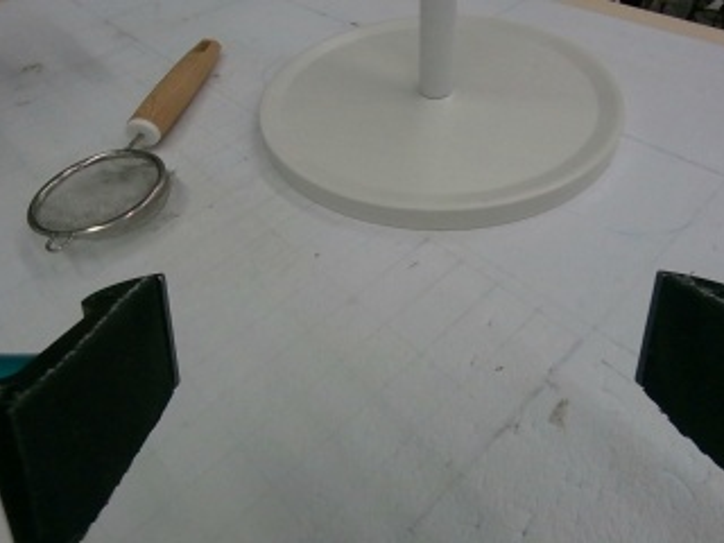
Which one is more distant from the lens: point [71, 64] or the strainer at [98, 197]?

Point [71, 64].

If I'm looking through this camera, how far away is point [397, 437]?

About 16.8 centimeters.

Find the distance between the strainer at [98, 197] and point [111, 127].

About 7.1 centimeters.

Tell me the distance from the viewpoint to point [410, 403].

About 17.6 centimeters.

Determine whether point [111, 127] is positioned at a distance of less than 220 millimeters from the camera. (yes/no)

No.

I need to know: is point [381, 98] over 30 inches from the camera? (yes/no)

No.

